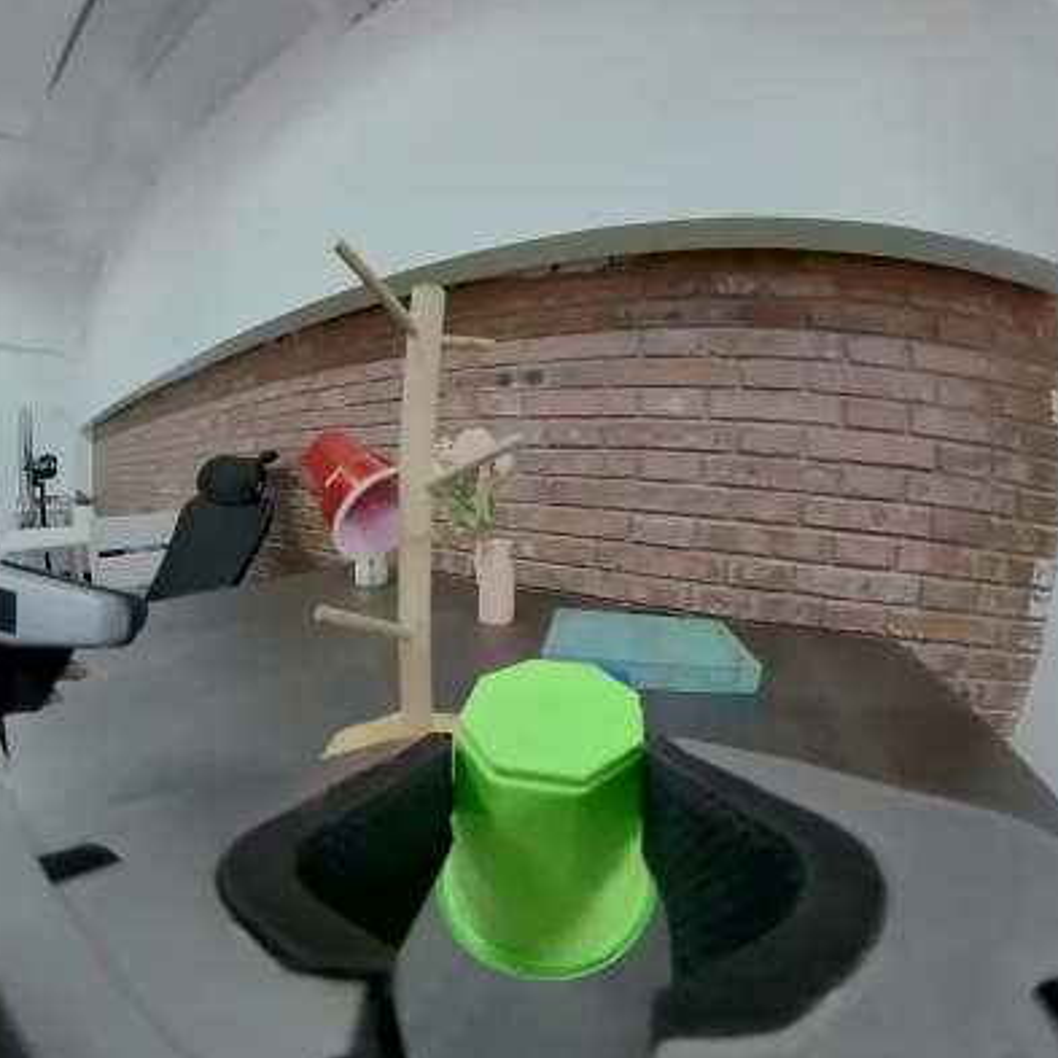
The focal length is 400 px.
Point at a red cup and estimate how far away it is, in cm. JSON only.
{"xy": [356, 491], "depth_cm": 23.1}
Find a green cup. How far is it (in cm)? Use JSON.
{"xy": [547, 889], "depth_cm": 8.6}
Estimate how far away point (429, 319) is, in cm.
22.6
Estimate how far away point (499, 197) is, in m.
0.656
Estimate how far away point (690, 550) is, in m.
0.716
